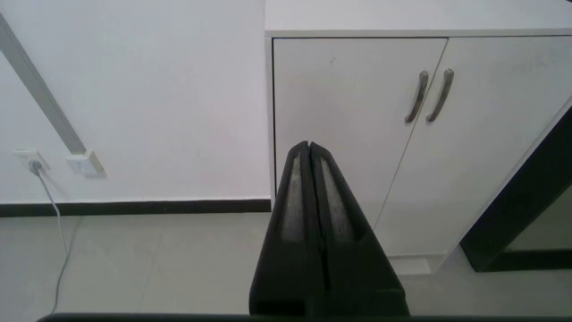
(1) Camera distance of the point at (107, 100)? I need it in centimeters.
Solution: approximately 73.1 centimeters
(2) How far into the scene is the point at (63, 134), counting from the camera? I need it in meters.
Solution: approximately 0.784 meters
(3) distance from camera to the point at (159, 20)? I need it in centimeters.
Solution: approximately 60.5 centimeters
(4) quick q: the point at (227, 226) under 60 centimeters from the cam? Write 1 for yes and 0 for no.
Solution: 0
